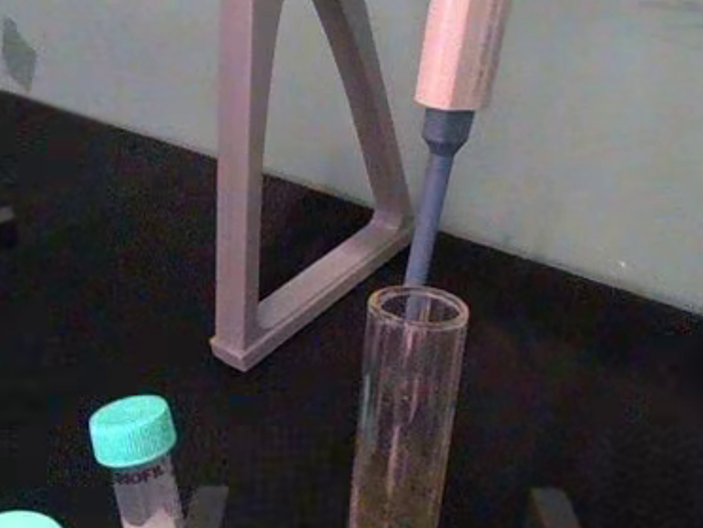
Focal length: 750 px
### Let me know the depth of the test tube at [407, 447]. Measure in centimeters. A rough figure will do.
roughly 13 cm

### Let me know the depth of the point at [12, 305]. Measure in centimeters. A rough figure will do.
roughly 46 cm

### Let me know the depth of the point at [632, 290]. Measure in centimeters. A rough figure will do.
roughly 43 cm

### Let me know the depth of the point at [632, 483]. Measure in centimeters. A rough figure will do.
roughly 32 cm

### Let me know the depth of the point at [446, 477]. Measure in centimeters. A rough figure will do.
roughly 33 cm

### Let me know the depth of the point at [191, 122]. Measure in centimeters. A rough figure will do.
roughly 63 cm

